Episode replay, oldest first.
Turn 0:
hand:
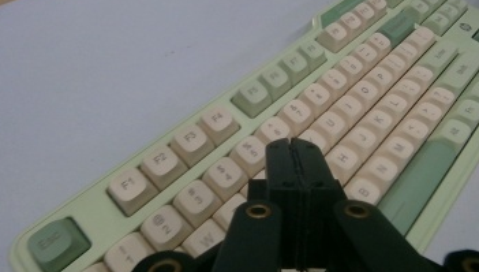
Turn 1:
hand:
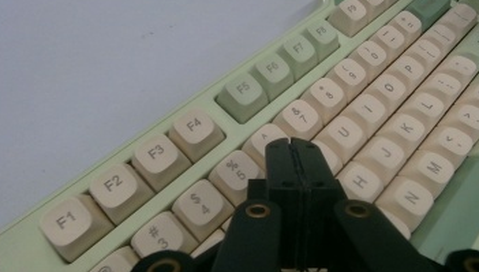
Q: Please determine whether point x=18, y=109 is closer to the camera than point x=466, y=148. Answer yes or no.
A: No
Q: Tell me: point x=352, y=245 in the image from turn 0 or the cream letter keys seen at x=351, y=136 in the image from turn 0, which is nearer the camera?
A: point x=352, y=245 in the image from turn 0
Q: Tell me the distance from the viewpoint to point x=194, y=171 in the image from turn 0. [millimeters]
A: 155
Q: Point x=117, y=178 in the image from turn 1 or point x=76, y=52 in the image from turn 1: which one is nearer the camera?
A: point x=117, y=178 in the image from turn 1
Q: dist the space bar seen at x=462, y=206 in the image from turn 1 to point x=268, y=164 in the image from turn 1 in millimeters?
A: 87
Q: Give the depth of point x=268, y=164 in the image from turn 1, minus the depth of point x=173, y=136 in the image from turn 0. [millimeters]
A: -71
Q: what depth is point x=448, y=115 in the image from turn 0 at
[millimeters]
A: 179
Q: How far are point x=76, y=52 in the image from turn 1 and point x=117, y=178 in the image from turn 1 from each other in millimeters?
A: 134
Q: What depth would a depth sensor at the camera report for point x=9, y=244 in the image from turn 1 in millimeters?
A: 109
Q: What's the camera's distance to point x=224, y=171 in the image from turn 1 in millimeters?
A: 116
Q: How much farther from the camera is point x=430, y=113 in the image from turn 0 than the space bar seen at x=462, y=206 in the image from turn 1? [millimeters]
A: 63
